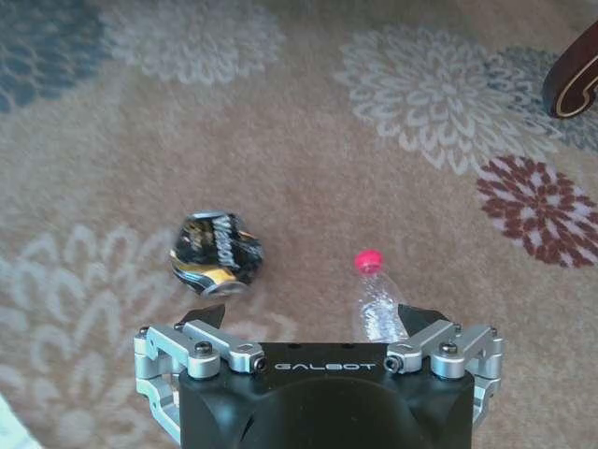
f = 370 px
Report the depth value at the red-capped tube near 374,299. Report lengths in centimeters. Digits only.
42.9
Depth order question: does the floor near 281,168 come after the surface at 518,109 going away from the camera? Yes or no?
no
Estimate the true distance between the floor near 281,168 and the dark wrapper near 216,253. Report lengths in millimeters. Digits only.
182
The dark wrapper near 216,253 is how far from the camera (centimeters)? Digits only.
40.7
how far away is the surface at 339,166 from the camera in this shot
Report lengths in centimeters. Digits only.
55.1
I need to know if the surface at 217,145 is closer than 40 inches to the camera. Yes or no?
yes
